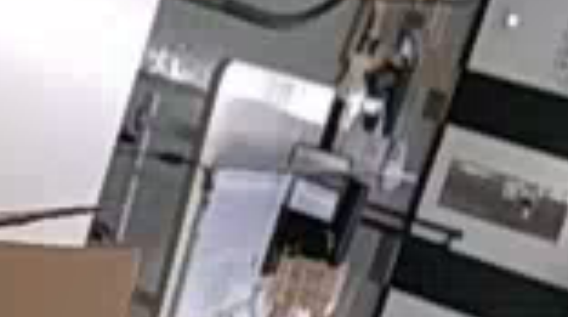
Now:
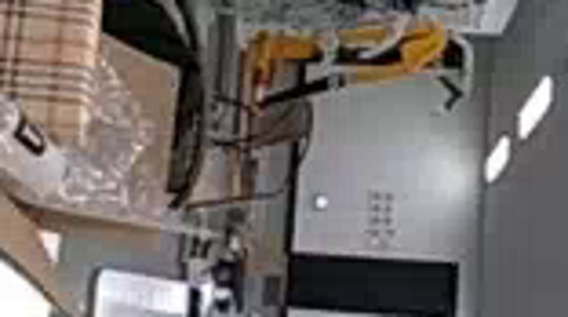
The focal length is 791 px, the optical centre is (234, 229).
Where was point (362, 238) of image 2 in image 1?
[547, 68]
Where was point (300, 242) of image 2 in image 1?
[478, 59]
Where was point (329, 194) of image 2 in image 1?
[524, 13]
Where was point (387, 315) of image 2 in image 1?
[552, 155]
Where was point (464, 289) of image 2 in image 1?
out of view
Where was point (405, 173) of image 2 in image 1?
out of view
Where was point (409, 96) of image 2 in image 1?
out of view
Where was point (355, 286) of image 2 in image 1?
[525, 118]
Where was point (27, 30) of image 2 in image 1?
out of view
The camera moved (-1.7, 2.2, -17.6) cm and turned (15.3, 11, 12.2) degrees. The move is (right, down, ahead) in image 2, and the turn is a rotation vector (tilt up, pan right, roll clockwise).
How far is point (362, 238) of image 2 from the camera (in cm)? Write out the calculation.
Match in image 1: (547, 68)
Lens distortion: small
With the camera's turn undone = (547, 68) rotated by (-15.3, -11, -12.2) degrees = (361, 241)
Shift in y = 241 - 238 = 3 px, too small to triangulate
Depth by eye ≈ 907.2 cm
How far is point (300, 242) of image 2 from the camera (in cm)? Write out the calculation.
Match in image 1: (478, 59)
Lens distortion: small
With the camera's turn undone = (478, 59) rotated by (-15.3, -11, -12.2) degrees = (299, 245)
Shift in y = 245 - 242 = 3 px, too small to triangulate
Depth by eye ≈ 903.4 cm
